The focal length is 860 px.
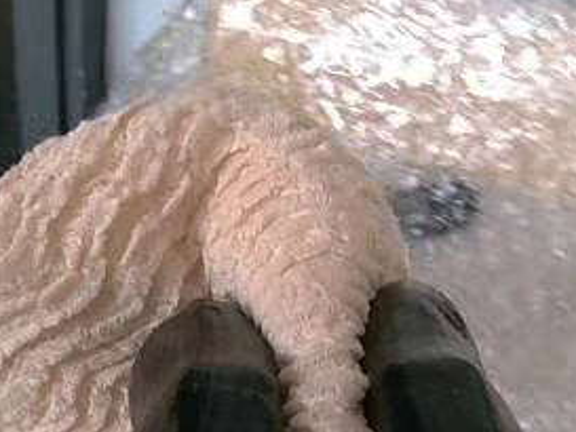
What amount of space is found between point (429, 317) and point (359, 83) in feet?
0.74

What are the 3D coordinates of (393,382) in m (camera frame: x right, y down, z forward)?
(0.009, 0.014, 0.071)

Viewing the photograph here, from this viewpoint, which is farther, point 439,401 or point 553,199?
point 553,199

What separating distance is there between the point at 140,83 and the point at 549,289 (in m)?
0.17

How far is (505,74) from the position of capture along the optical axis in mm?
282

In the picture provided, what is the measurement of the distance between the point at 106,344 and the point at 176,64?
9.58 inches

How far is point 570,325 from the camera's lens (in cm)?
29.0

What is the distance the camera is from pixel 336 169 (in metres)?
0.10

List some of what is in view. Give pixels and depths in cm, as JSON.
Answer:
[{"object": "cream towel", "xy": [83, 407], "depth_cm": 10.3}]

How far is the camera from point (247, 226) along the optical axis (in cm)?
9.5

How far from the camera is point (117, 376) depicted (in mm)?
103

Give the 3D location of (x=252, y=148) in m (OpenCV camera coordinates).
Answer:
(-0.005, -0.008, 0.104)

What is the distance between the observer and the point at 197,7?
326mm

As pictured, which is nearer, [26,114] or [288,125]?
[288,125]

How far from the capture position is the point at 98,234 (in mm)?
100

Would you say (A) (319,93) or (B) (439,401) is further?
(A) (319,93)

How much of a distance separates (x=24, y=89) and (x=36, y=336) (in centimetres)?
88.8

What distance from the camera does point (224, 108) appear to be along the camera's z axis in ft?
0.35
